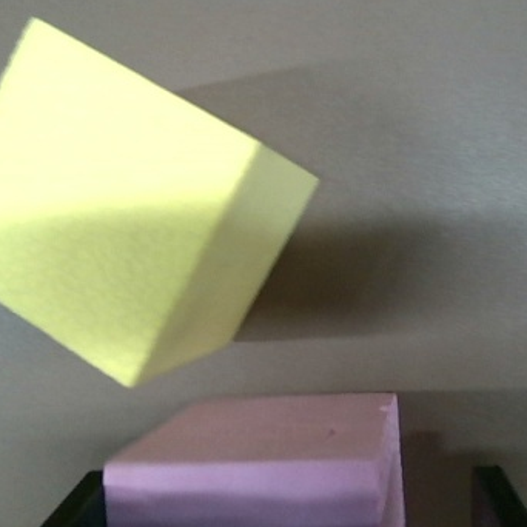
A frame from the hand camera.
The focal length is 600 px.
If someone viewed this photo upside down, would the pink block at pixel [256, 510] look higher than the yellow cube at pixel [125, 219] to them?
1) no
2) yes
2
Which of the yellow cube at pixel [125, 219] or the pink block at pixel [256, 510] sits with a smaller gap to the image's upper border?
1) the yellow cube
2) the pink block
1
To wedge a folded napkin into the gap between the pink block at pixel [256, 510] and the yellow cube at pixel [125, 219], which side of the yellow cube at pixel [125, 219] should it go against, from the camera's view: left or right?
1) right
2) left
1
